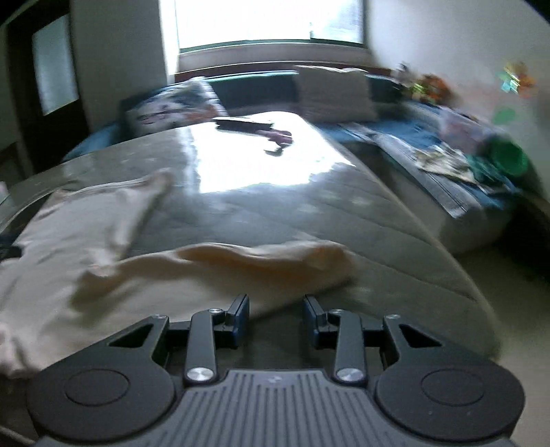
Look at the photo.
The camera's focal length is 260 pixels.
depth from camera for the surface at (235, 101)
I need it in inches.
66.4
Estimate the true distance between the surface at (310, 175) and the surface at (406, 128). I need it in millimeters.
1714
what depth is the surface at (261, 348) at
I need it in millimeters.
157
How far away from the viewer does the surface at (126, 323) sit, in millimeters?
165
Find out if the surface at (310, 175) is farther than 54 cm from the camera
No.
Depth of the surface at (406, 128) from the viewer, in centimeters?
158.4
